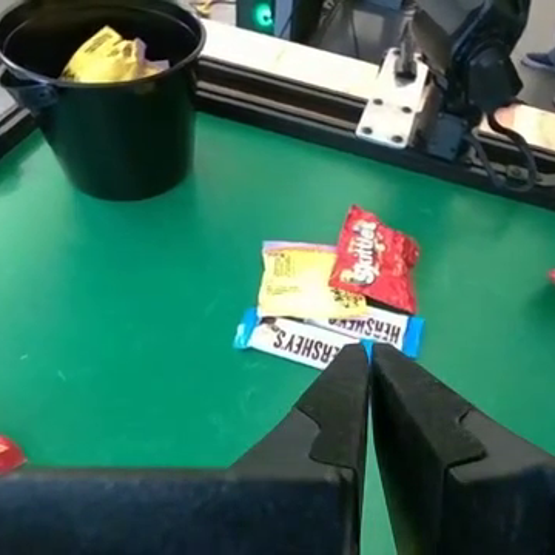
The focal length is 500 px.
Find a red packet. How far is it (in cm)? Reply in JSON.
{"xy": [376, 248], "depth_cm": 39.3}
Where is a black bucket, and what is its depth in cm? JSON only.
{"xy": [116, 125], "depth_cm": 34.6}
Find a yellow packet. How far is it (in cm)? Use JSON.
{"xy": [298, 295], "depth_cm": 36.1}
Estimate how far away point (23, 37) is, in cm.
37.0
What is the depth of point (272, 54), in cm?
58.3
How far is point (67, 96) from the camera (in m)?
0.32
